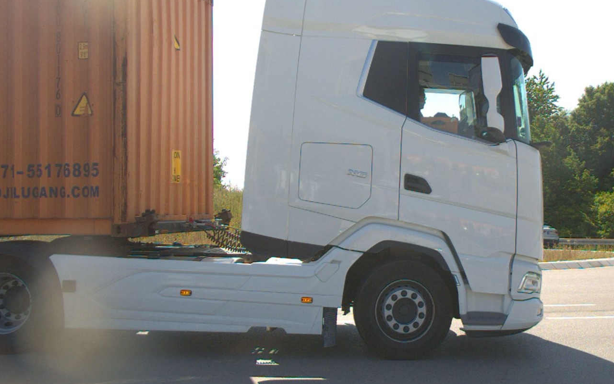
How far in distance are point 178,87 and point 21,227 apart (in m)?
2.71

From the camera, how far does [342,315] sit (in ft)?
24.8

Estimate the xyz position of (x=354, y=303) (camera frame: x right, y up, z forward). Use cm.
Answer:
(46, -103, 753)

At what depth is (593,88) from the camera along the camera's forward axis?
224ft

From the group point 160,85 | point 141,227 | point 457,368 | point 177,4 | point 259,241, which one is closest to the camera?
point 457,368

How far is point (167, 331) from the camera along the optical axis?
7727mm

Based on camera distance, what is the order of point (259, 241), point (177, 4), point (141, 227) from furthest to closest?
point (177, 4) > point (141, 227) > point (259, 241)

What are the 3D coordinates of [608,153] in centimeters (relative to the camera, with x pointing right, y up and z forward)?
(2521, 308, 6305)

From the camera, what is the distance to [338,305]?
7.47m

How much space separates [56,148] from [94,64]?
885mm

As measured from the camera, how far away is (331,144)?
25.1 ft

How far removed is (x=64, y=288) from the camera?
7.91 m

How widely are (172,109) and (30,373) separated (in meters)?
3.82

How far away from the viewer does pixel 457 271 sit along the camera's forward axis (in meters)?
7.46

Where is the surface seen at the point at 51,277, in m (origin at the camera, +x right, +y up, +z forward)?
(-2.53, -0.80, 7.93)

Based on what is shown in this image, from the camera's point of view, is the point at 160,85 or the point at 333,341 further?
the point at 160,85

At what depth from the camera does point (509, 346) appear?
8252mm

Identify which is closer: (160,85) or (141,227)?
(141,227)

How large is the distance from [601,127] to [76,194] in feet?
209

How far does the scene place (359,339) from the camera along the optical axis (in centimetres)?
752

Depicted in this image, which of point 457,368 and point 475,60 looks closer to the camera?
point 457,368

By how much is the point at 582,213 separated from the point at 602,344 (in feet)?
147

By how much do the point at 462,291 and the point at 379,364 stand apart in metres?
1.05
